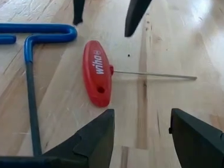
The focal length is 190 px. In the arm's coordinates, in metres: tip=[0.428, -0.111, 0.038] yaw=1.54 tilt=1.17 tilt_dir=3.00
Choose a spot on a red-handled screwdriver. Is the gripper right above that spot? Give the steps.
Red-handled screwdriver: at (97, 80)
Spot straight below the gripper: (127, 152)
Offset right in the picture: about -0.030 m
Offset up in the picture: about 0.051 m
Picture right, in the arm's axes = (cos(yaw), sin(yaw)) = (cos(1.54), sin(1.54)) = (0.031, 1.000)
Picture up, in the arm's axes = (-sin(yaw), cos(yaw)) = (-1.000, 0.031)
Move = offset right * picture right + offset up * picture up = -0.030 * (0.031, 1.000) + 0.051 * (-1.000, 0.031) = (-0.052, -0.028) m
Target = tip + move = (0.428, -0.111) + (-0.052, -0.028) = (0.376, -0.139) m
Length of the move = sqrt((-0.052)^2 + (-0.028)^2) = 0.059 m
Lined up (within 0.02 m)? 0.059 >= 0.02, so no
